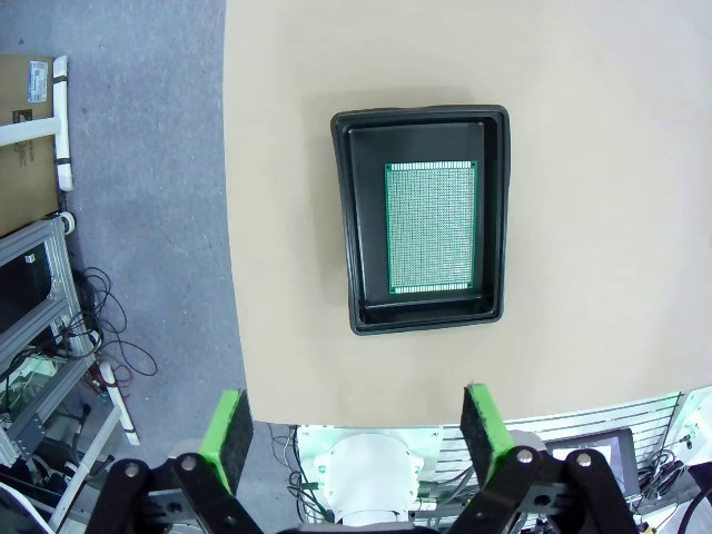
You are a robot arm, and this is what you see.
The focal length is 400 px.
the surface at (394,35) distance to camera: 0.29 meters
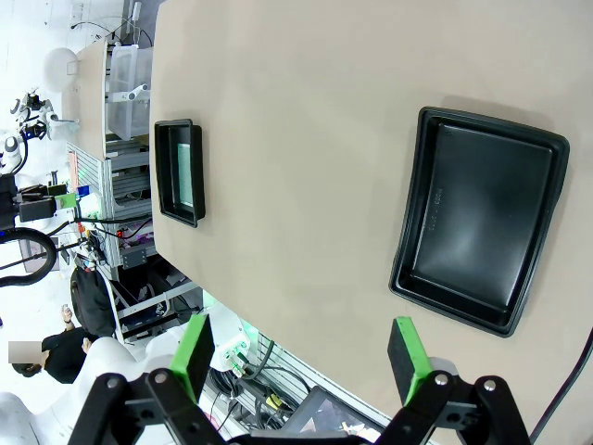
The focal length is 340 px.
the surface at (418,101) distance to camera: 0.30 meters
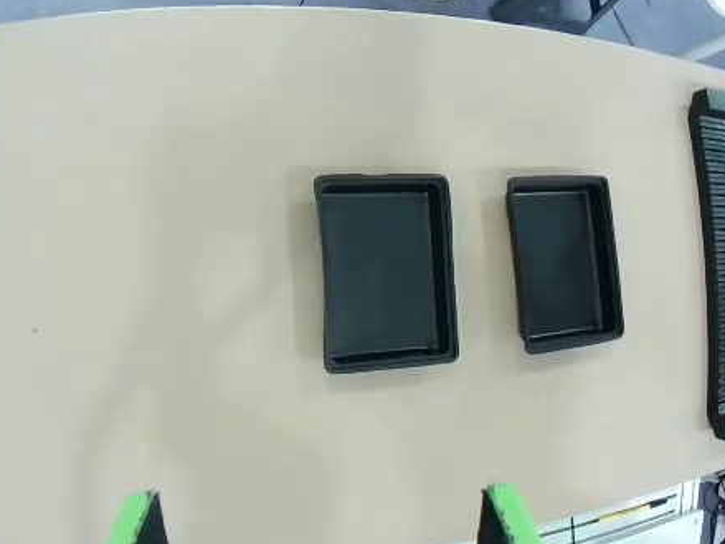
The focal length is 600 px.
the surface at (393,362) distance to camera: 0.58 meters
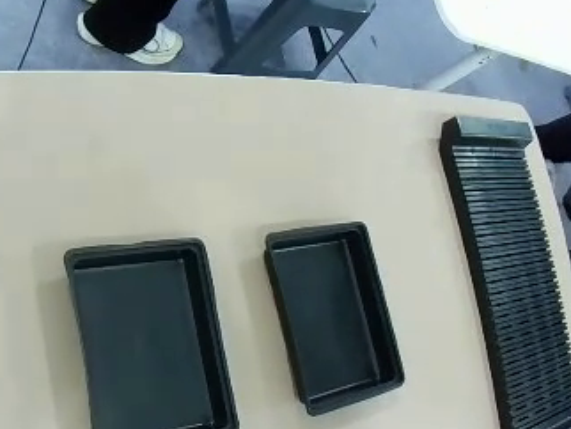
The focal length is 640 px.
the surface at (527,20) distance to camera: 1.17 meters
